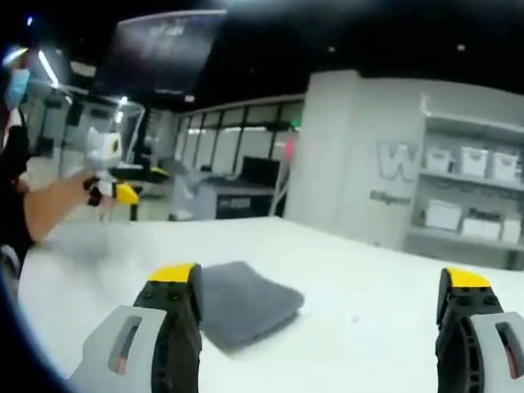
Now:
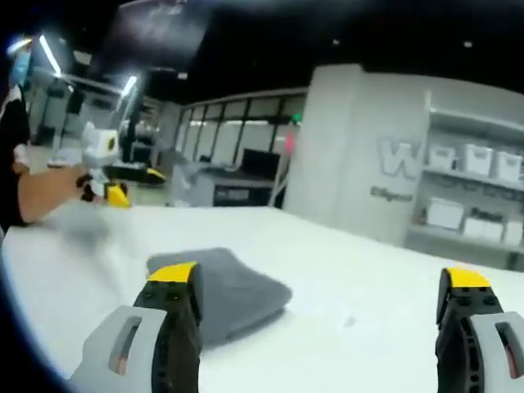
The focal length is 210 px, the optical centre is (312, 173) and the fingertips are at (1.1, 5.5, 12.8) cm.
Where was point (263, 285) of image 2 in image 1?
[278, 292]
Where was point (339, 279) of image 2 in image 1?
[343, 281]
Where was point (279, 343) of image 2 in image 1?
[290, 346]
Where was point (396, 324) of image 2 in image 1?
[400, 323]
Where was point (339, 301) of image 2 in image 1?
[344, 303]
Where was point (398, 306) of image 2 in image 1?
[400, 305]
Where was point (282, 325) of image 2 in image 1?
[293, 328]
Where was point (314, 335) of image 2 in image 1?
[322, 337]
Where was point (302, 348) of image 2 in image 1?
[312, 351]
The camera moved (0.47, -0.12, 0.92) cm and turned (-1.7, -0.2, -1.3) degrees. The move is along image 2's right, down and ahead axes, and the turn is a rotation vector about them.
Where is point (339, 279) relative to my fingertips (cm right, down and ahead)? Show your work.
Same point in image 1: (343, 281)
Lens distortion: too large to triangulate
Estimated depth ≈ 35.3 cm
Right of the camera ≈ 4.9 cm
Down from the camera ≈ 19.8 cm
From the fingertips = (right, down, depth) - fingertips = (4.9, 19.8, 35.3) - (1.1, 5.5, 12.8) = (3.8, 14.3, 22.5) cm
Is that point where the fingertips would close? no
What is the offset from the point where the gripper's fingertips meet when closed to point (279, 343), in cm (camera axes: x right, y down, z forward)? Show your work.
Same point in image 1: (290, 346)
Lens distortion: too large to triangulate
Estimated depth ≈ 18.6 cm
Right of the camera ≈ -3.9 cm
Down from the camera ≈ 20.1 cm
From the fingertips = (right, down, depth) - fingertips = (-3.9, 20.1, 18.6) - (1.1, 5.5, 12.8) = (-5.0, 14.6, 5.8) cm
Is that point where the fingertips would close? no
